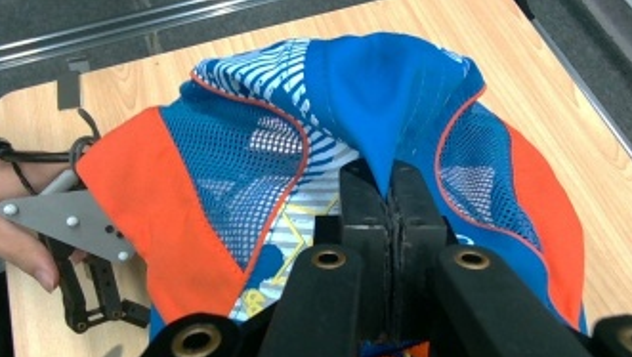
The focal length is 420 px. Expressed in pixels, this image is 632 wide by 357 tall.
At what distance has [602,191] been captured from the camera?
406 millimetres

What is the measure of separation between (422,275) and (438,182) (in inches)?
2.23

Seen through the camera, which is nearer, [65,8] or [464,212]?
[464,212]

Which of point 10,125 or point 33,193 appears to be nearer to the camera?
point 33,193

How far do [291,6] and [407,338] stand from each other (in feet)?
4.430

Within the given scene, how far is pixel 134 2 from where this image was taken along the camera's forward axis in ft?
4.138

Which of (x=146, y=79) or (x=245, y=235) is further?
(x=146, y=79)

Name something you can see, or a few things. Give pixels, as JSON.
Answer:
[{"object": "blue fabric", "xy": [386, 128]}]

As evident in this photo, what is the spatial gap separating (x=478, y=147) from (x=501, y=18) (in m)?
0.444

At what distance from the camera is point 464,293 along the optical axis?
6.2cm

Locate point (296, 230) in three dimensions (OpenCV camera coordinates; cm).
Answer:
(-0.6, 1.6, 12.8)

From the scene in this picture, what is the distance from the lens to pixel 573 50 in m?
1.256

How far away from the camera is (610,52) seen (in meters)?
1.253

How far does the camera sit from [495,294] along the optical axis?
6.1cm

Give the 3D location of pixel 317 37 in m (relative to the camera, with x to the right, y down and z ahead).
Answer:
(0.003, -0.164, 0.477)

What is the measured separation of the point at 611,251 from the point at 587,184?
0.070m

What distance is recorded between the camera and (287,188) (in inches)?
5.24

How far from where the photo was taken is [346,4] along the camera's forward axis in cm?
130.6
